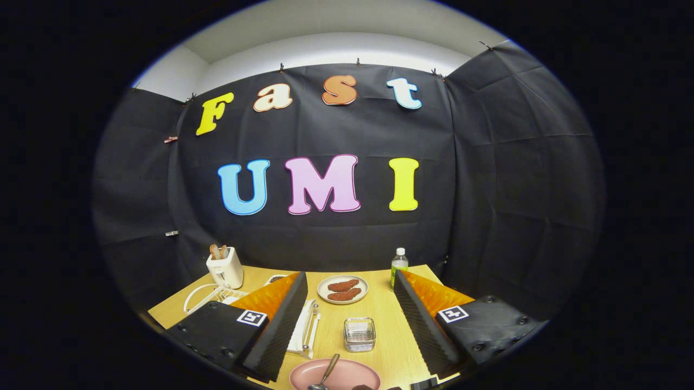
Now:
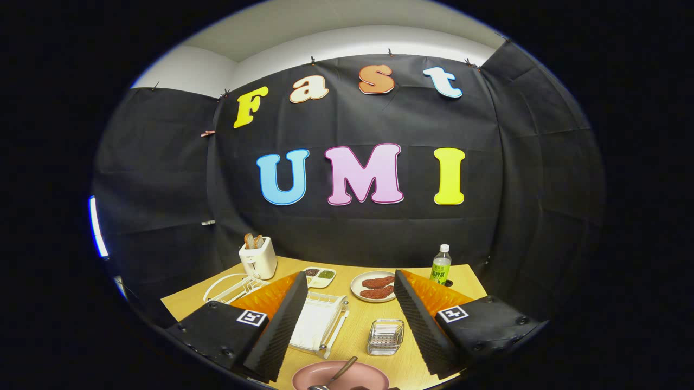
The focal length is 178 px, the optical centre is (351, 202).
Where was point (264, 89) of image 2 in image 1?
[230, 95]
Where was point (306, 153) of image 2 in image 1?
[266, 163]
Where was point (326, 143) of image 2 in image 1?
[286, 154]
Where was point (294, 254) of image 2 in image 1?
[258, 263]
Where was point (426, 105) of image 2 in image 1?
[386, 116]
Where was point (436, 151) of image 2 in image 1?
[391, 162]
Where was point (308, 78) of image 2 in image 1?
[274, 86]
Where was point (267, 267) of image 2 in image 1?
[235, 277]
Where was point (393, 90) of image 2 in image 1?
[354, 101]
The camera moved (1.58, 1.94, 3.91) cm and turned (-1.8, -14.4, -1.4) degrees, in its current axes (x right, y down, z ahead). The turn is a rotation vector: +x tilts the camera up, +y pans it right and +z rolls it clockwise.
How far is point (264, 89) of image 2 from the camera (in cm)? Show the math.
Same point in image 1: (230, 95)
Lens distortion: too large to triangulate
Depth by eye ≈ 80.2 cm
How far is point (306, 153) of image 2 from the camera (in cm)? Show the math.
Same point in image 1: (266, 163)
Lens distortion: too large to triangulate
Depth by eye ≈ 80.6 cm
